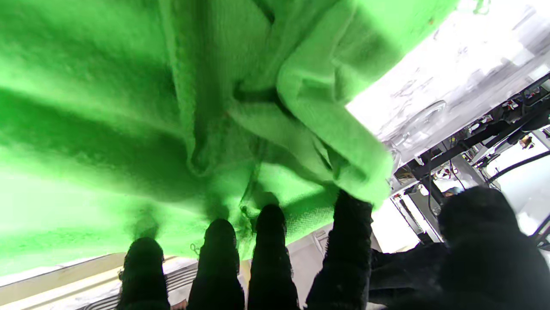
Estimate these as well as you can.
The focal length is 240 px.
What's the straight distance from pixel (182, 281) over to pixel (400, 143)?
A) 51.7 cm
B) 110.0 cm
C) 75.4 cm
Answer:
A
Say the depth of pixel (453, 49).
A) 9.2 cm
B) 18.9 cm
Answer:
B
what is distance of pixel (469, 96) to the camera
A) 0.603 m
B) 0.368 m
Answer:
B
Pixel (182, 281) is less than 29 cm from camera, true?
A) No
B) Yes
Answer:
A
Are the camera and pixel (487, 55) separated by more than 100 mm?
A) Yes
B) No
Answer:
A
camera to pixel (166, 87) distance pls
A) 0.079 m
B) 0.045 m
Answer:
A
